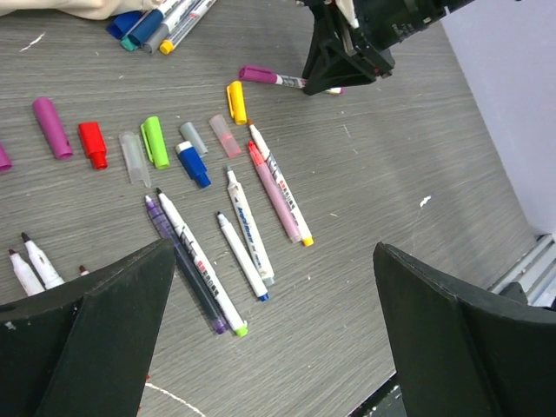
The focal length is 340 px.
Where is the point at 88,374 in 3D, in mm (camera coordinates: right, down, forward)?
(-46, 40, 82)

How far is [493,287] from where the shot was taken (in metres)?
0.498

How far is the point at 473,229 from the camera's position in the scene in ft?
1.667

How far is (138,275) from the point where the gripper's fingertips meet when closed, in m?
0.058

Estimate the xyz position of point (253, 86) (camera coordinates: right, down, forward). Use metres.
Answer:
(-0.026, -0.128, 0.352)

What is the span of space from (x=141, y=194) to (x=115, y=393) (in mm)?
188

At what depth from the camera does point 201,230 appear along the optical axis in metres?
0.281

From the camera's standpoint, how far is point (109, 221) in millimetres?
245

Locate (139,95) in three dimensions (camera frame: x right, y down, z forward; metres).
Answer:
(-0.116, -0.096, 0.283)

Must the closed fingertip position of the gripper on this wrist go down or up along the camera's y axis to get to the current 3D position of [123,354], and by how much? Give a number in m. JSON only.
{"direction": "down", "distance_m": 0.026}

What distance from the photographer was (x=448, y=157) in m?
0.525

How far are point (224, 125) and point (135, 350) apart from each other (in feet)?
0.765

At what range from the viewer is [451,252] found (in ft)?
1.517

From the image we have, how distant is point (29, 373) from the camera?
63 mm

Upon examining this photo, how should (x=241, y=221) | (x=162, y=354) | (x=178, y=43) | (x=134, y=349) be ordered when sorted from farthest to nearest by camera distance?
1. (x=178, y=43)
2. (x=241, y=221)
3. (x=162, y=354)
4. (x=134, y=349)

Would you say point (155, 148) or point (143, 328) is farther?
point (155, 148)

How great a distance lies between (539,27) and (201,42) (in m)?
0.601

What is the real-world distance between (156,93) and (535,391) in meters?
0.307

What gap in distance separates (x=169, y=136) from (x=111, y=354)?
0.225m

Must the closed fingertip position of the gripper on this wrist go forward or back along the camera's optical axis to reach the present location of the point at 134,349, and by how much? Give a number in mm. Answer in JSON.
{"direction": "back", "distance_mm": 42}

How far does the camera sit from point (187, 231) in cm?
26.6

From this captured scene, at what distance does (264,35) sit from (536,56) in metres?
0.522

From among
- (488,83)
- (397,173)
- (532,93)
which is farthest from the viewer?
(488,83)

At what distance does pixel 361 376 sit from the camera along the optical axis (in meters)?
0.328

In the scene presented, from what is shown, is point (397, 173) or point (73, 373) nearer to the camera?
point (73, 373)

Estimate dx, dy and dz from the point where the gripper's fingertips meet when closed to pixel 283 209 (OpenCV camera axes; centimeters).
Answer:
(0.7, -1.7, 17.1)

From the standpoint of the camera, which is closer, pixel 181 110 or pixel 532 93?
pixel 181 110
